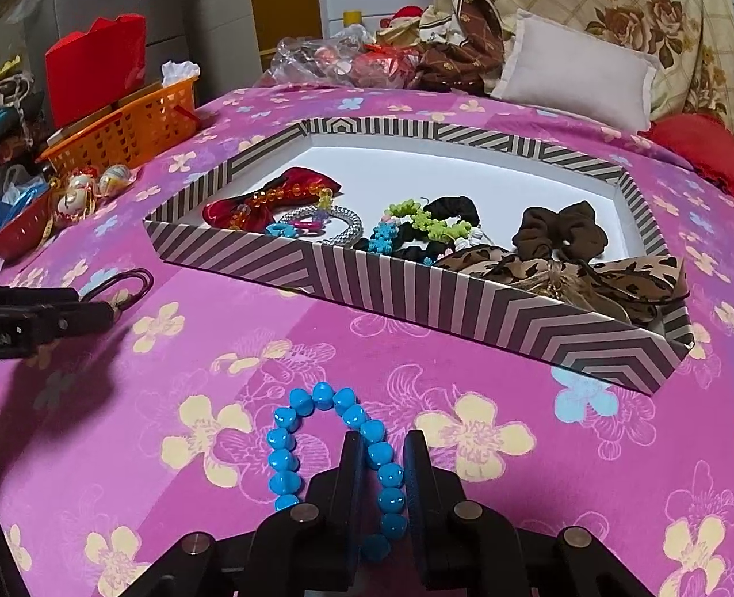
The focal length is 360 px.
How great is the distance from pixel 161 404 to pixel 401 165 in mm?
274

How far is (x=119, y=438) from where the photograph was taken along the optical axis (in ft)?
0.435

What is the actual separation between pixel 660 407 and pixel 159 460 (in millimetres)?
234

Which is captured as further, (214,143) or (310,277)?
(214,143)

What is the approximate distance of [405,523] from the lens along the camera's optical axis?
9.9 cm

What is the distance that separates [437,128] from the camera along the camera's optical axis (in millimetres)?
312

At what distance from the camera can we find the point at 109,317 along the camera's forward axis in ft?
0.567

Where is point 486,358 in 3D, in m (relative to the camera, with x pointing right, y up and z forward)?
(0.054, -0.026, 0.152)

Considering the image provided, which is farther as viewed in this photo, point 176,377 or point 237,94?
point 237,94

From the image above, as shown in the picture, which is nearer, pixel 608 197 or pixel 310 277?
pixel 310 277

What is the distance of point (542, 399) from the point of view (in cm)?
13.4

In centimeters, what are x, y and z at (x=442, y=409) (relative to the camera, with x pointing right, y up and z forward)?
(3.0, -4.4, 13.6)

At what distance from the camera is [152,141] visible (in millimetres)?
512

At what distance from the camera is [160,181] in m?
0.398

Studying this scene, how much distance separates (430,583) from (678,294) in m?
0.155

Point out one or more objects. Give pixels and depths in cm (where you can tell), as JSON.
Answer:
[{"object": "blue bead bracelet", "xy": [316, 445]}, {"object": "striped tray", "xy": [431, 302], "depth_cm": 15.3}]

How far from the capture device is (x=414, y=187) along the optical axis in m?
0.278

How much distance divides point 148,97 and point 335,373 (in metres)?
0.605
